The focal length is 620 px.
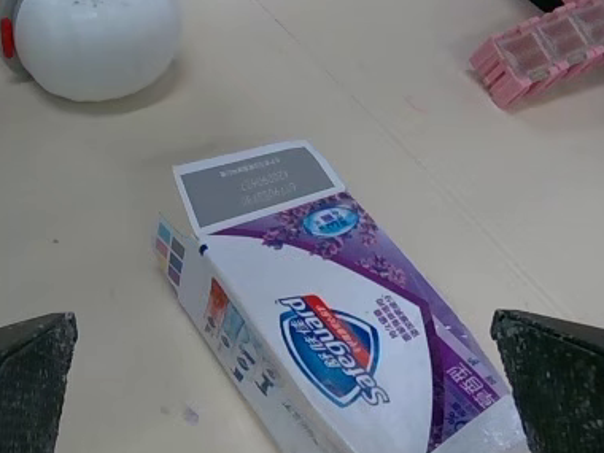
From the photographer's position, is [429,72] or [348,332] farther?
[429,72]

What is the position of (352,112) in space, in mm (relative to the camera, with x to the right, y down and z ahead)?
(23, -53, 305)

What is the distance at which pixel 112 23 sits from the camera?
232 millimetres

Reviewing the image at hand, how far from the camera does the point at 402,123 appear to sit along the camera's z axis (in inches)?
12.30

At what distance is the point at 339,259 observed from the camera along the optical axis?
0.19 meters

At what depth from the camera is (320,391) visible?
160 millimetres

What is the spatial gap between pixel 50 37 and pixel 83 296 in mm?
101

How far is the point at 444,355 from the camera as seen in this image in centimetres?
17.8

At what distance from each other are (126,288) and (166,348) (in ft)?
0.08

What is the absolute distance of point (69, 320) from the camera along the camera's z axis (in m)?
0.10

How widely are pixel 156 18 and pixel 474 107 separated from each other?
17.3 cm

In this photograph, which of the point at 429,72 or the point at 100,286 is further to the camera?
the point at 429,72

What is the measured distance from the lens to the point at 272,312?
0.17 meters

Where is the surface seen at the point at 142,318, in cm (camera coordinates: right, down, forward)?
(-5.2, 3.0, 19.8)

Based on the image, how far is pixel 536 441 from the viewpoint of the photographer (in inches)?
3.61

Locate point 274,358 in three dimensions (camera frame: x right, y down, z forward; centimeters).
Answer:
(-0.8, 3.5, 16.5)

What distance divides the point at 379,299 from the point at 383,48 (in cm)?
20.0

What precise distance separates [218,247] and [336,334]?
0.04m

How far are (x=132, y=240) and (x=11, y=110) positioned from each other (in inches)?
3.32

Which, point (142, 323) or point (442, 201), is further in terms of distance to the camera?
point (442, 201)

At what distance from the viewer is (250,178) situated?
0.686 feet
